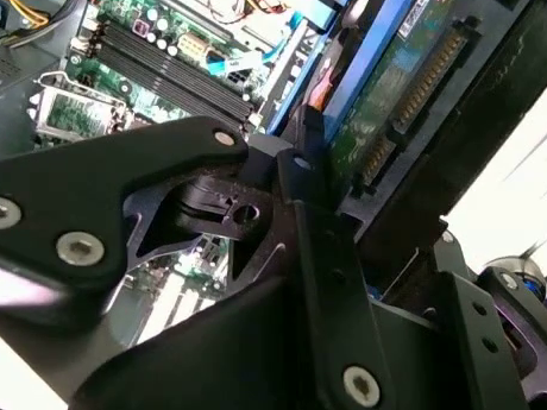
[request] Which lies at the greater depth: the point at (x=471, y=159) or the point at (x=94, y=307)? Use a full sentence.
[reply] Depth comparison of the point at (x=471, y=159) and the point at (x=94, y=307): the farther is the point at (x=471, y=159).
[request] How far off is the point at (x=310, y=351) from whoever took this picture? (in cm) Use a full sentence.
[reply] The point at (x=310, y=351) appears at a camera distance of 6.7 cm.
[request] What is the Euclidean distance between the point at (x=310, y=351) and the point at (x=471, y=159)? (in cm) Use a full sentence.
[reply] Measured in 3D, the distance from the point at (x=310, y=351) to the point at (x=471, y=159) is 6.3 cm.
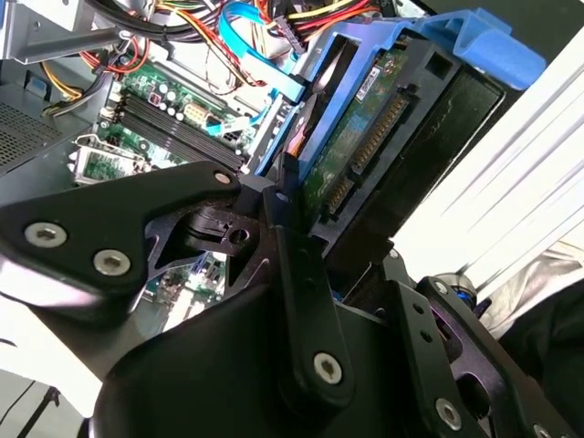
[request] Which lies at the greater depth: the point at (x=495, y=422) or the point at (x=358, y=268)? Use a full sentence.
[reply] Depth comparison of the point at (x=495, y=422) and the point at (x=358, y=268): the farther is the point at (x=358, y=268).
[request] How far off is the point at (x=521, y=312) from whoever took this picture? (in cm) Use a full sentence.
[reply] The point at (x=521, y=312) appears at a camera distance of 71.4 cm.
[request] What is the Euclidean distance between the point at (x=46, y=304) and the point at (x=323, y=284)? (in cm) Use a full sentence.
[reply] Measured in 3D, the distance from the point at (x=46, y=304) to the point at (x=323, y=284) is 5.5 cm.
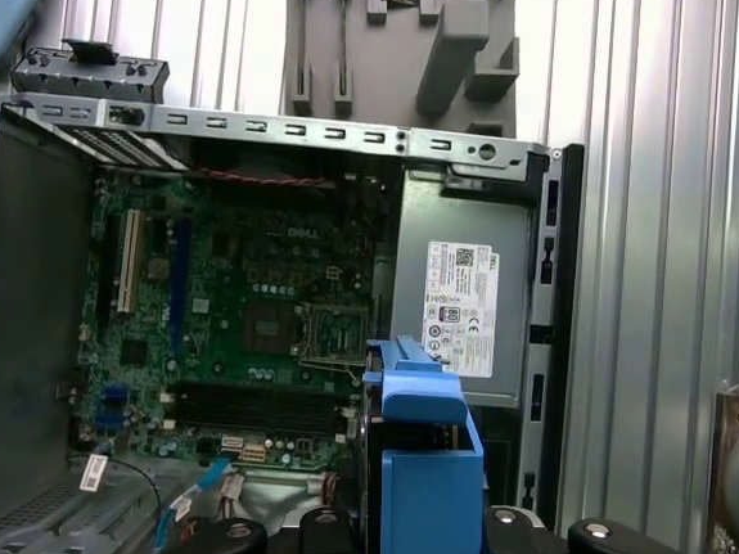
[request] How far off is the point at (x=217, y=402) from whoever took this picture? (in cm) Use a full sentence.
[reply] The point at (x=217, y=402) appears at a camera distance of 42.5 cm.
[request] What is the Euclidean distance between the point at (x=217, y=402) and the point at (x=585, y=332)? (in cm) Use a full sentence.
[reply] Measured in 3D, the distance from the point at (x=217, y=402) to the point at (x=585, y=332) is 33.2 cm.
